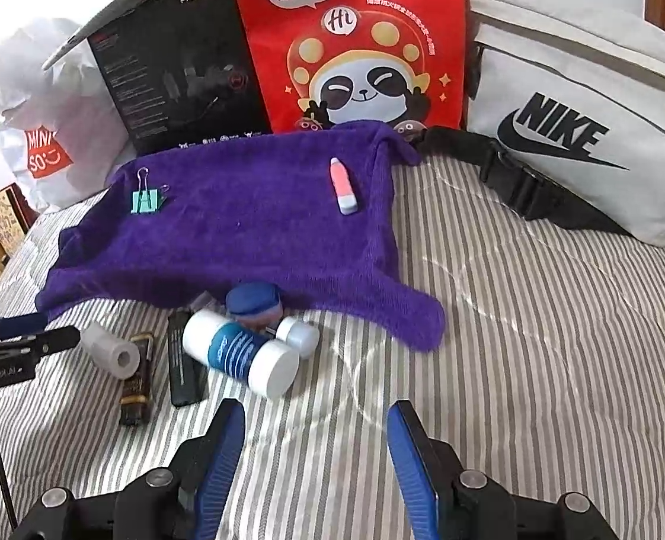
[INFO] est. distance the surface at (587,103) to the surface at (464,488): 34.3 cm
[INFO] range to the surface at (464,488): 6.8 cm
[INFO] range to the surface at (197,147): 40.9 cm
[INFO] the surface at (119,328) depth from viewpoint: 28.4 cm
